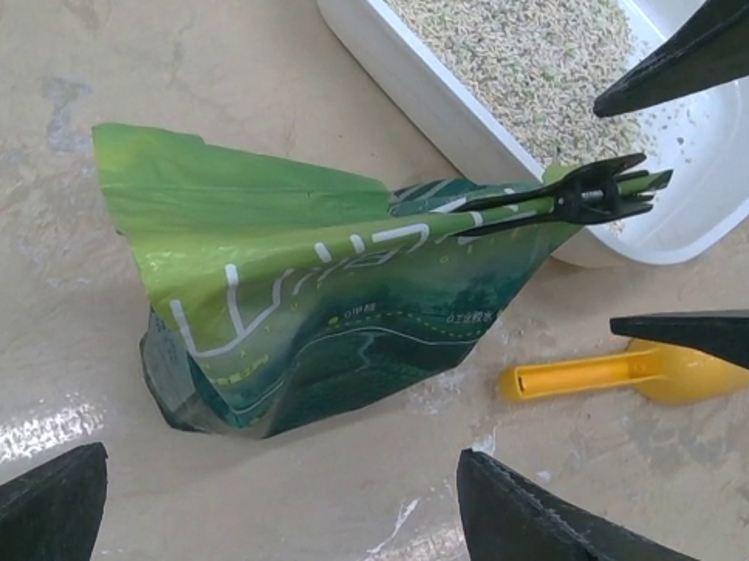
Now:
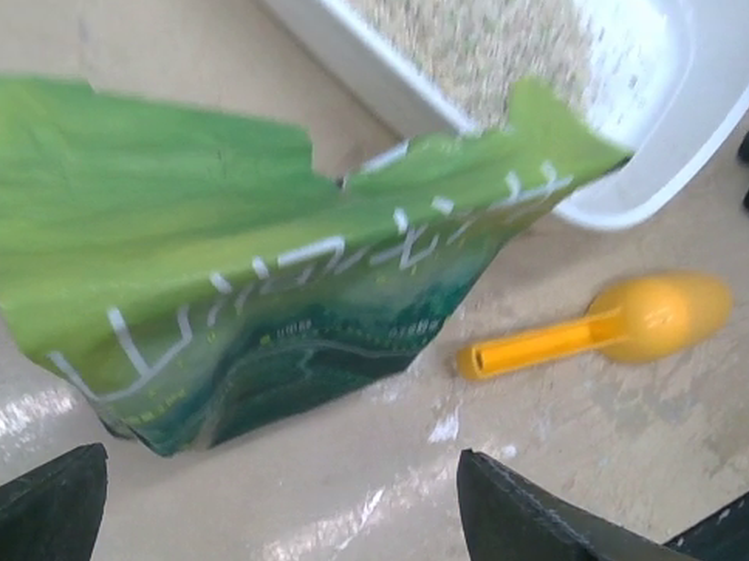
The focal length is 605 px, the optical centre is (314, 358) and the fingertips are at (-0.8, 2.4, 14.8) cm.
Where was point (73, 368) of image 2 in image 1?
[186, 319]
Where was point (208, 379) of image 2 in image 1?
[286, 350]
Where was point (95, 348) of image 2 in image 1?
[206, 302]
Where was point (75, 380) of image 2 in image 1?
[183, 333]
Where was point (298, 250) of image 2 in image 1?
[389, 231]
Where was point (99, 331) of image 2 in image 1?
[213, 286]
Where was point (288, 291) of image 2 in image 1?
[365, 268]
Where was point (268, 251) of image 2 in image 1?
[362, 231]
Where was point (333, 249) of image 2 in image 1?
[419, 233]
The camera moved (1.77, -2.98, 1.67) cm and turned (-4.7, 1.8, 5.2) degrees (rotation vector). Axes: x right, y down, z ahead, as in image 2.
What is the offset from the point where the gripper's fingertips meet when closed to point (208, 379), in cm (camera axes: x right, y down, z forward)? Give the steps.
In image 1: (286, 350)
Lens distortion: small
Without the rotation = (286, 350) rotated by (4.7, -1.8, -5.2) degrees = (264, 304)
Parallax in y = 304 − 379 = -75 px
Pixels from centre = 304 − 358 = -54 px
Depth = (focal length × move down − pixels from centre × move ahead) / parallax = (605 × (-2.98) − (-54) × 1.67) / (-75) = (-1802.9 − (-90.18)) / (-75) = -1712.72 / (-75) = 22.8 cm
Right of the camera = (x − centre x) × depth / focal length = (208 − 314) × 22.8 / 605 = -4.0 cm
Down from the camera = (y − centre y) × depth / focal length = (379 − 358) × 22.8 / 605 = 0.8 cm
From the fingertips = (right, down, depth) − fingertips = (-4.0, 0.8, 22.8) − (-0.8, 2.4, 14.8) = (-3.2, -1.6, 8.0) cm
If I closed now, would that point be between the fingertips? no
